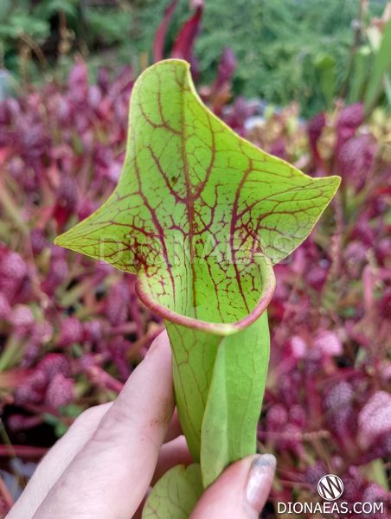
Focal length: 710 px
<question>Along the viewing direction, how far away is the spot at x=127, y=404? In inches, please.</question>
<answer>9 inches</answer>
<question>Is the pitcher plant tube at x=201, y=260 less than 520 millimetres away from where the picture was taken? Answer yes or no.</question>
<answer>yes</answer>
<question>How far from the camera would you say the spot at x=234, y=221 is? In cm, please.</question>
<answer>22 centimetres</answer>
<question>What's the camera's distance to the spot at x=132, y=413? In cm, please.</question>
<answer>23 centimetres</answer>
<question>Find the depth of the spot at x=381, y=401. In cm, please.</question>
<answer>28 centimetres</answer>
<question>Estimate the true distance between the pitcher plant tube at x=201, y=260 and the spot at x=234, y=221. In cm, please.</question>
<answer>2 centimetres</answer>
